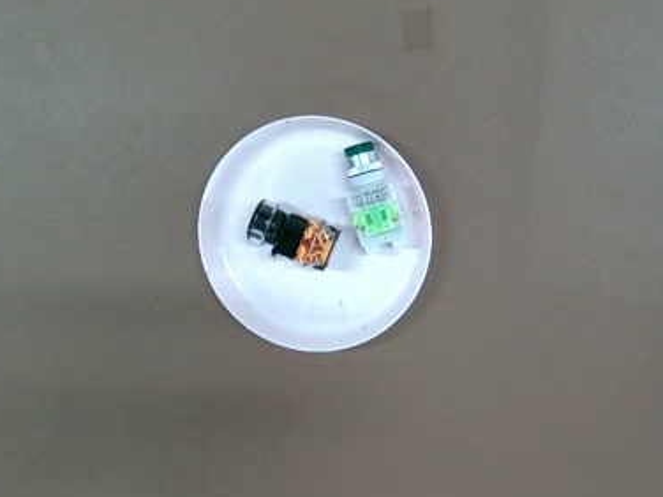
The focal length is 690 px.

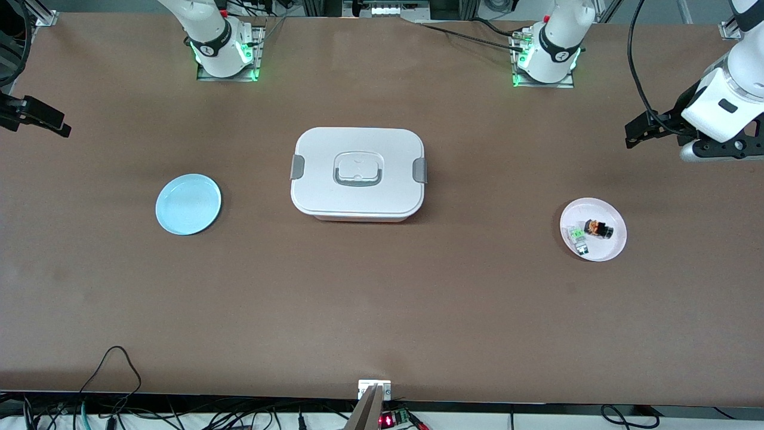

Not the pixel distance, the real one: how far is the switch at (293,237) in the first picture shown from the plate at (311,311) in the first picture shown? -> approx. 6.9 centimetres
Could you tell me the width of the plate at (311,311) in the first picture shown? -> approx. 18.6 centimetres
